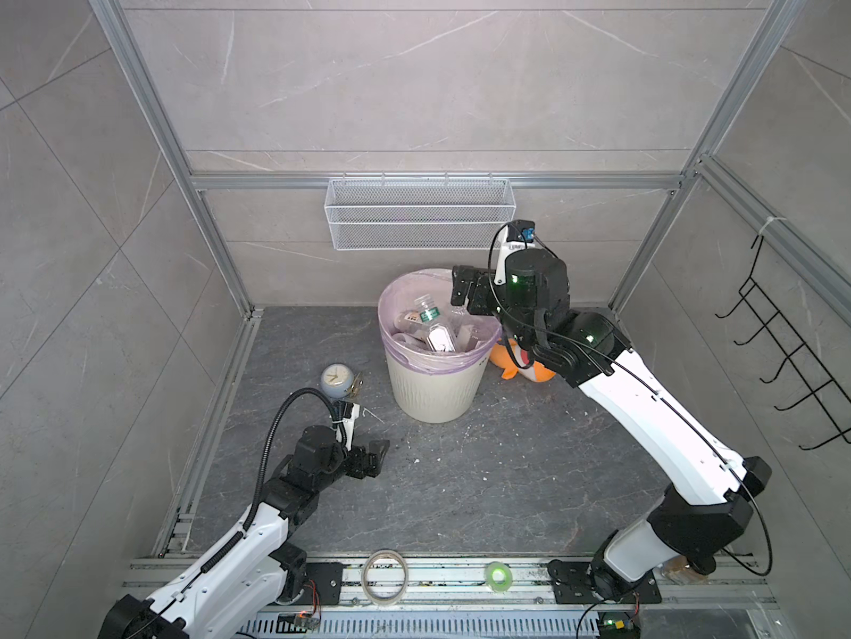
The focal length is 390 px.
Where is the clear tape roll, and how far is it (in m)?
(378, 553), 0.773 m
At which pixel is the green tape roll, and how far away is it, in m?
(499, 576), 0.768 m
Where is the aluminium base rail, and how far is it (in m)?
(333, 598), 0.734 m
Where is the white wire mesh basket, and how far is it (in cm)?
(369, 219), 95.2 cm
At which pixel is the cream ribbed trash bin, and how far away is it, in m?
(453, 394), 0.852 m
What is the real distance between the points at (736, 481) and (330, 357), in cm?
91.1
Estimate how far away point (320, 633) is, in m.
0.71
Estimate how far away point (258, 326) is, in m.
1.20
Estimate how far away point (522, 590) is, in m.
0.75
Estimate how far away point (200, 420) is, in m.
1.04
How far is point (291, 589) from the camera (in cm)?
66.0
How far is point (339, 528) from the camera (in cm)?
82.2
